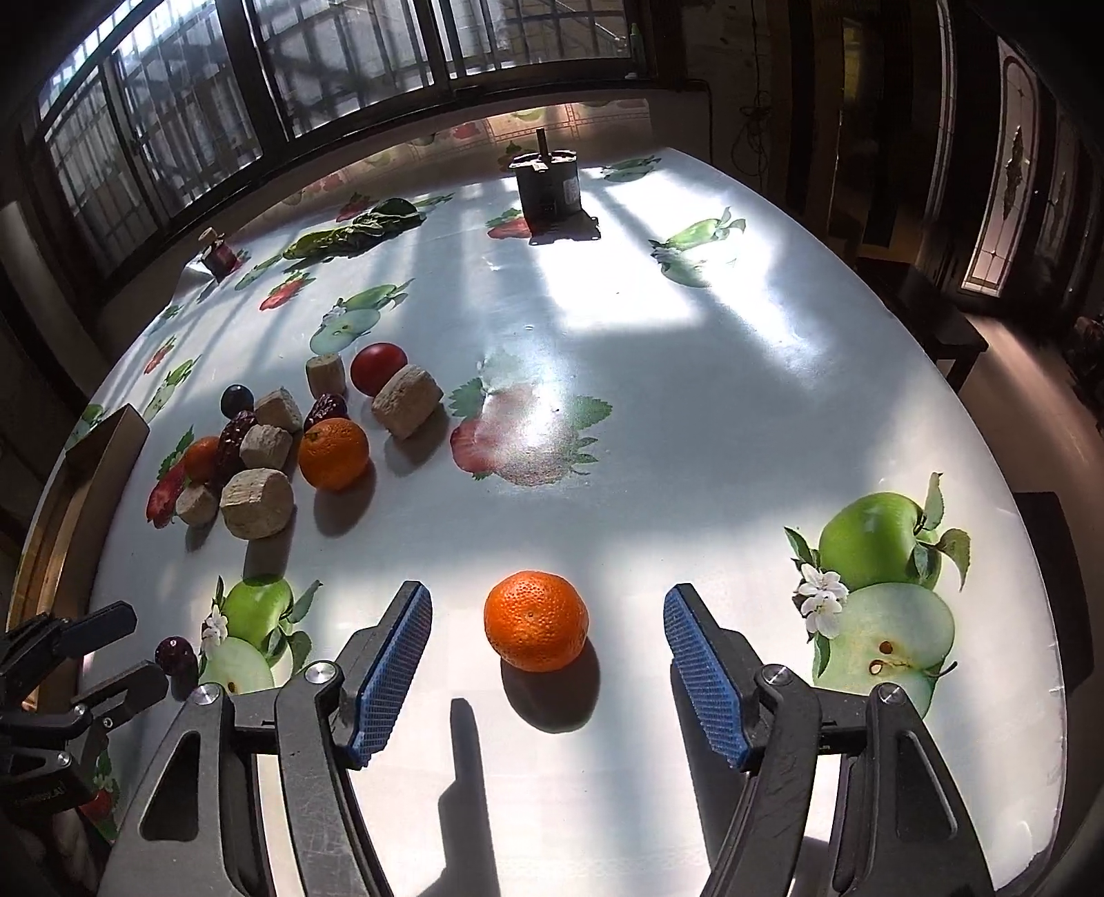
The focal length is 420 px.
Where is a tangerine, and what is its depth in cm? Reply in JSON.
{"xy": [535, 615], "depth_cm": 11.3}
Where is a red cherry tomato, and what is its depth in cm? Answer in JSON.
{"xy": [377, 362], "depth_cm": 20.5}
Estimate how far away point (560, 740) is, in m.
0.114
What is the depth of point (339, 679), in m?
0.070
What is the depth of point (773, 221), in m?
0.215
